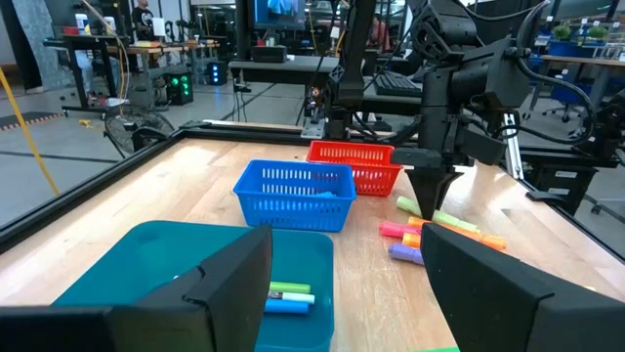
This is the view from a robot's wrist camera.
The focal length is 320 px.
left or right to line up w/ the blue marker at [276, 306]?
left
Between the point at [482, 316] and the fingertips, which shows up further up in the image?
In the image, the fingertips appear further up.
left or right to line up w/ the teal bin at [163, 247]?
left
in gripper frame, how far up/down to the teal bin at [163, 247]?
Shift 12 cm down.
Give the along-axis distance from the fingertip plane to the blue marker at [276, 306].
14 cm ahead.
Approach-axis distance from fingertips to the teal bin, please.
Around 17 cm to go.
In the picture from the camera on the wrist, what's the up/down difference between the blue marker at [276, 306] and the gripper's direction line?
Just 15 cm down.
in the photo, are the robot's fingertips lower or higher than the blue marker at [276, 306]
The robot's fingertips are higher in the photo.
